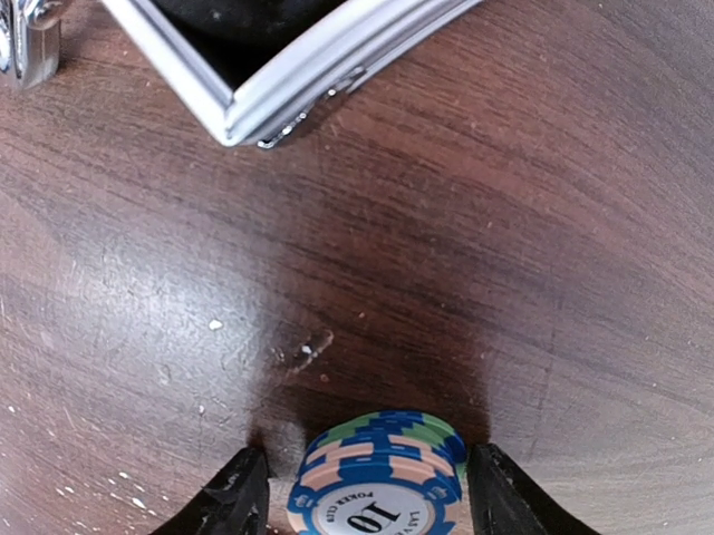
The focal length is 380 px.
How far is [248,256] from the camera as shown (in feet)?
0.248

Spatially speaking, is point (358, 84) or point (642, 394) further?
point (642, 394)

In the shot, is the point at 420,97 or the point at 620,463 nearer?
the point at 420,97

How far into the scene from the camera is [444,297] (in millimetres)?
78

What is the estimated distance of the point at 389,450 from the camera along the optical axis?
7.1 cm

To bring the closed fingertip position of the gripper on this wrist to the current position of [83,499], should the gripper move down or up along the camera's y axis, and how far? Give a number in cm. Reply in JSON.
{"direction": "down", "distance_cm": 4.3}

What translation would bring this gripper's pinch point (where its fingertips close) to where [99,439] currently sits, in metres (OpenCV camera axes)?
(-0.087, 0.002, 0.002)

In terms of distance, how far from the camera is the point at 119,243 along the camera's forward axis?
0.075 metres

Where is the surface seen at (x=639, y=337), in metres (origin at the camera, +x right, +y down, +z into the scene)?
(0.074, 0.019, 0.081)

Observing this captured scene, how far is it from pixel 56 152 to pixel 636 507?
23.1 cm

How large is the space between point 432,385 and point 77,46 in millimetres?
117

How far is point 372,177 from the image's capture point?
71 mm

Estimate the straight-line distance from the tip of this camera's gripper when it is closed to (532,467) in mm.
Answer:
50

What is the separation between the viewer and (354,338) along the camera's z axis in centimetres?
8.1

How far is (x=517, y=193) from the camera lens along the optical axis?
2.82 inches

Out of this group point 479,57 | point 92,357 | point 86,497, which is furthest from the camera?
point 86,497

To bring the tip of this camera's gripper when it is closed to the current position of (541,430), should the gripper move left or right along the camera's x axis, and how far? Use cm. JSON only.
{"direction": "right", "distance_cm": 4.8}

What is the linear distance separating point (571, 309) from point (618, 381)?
3.2 centimetres

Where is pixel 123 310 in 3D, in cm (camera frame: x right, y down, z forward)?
(-5.8, 1.1, 8.0)

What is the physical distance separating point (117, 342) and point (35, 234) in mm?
38

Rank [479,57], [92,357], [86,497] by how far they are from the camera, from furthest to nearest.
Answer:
[86,497], [92,357], [479,57]

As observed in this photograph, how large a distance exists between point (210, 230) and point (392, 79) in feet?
0.155

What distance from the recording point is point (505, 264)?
0.249 ft

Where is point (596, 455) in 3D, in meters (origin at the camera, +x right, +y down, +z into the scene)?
(0.074, 0.060, 0.094)

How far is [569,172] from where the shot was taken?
0.070m

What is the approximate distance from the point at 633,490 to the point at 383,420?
0.373 ft
